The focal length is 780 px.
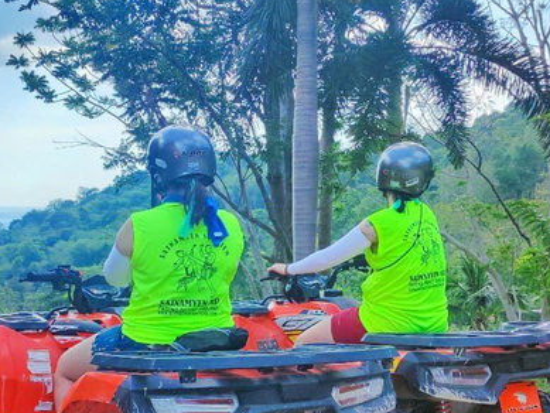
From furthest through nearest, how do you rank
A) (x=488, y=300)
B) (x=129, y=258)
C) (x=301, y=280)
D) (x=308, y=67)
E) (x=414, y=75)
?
(x=488, y=300)
(x=414, y=75)
(x=308, y=67)
(x=301, y=280)
(x=129, y=258)

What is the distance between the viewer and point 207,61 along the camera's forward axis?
1649 centimetres

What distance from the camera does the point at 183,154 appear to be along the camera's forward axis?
3.63 metres

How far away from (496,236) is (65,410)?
2166 cm

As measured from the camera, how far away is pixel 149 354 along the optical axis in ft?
9.82

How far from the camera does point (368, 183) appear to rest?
31.8m

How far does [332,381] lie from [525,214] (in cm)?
749

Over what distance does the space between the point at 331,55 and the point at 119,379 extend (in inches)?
469

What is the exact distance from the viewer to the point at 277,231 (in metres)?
16.4

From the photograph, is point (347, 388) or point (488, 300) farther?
point (488, 300)

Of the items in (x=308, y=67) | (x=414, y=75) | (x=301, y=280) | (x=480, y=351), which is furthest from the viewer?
(x=414, y=75)

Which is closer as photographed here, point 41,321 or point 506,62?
point 41,321

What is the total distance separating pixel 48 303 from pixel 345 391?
23.2 meters

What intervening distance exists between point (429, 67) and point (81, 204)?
21.6 metres

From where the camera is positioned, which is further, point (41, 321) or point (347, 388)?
point (41, 321)

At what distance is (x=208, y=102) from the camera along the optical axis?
54.3 ft

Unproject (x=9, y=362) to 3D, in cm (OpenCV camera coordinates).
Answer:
(-145, 85, 411)

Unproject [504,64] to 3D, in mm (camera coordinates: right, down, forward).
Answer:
(3937, -2451, 13828)

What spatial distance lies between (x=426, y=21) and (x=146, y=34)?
5.79m

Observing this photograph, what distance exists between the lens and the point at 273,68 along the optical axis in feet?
42.2

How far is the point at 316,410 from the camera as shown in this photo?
3177 millimetres

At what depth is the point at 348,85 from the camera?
13864mm

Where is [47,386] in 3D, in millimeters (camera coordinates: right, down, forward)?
(-1215, 963, 4046)
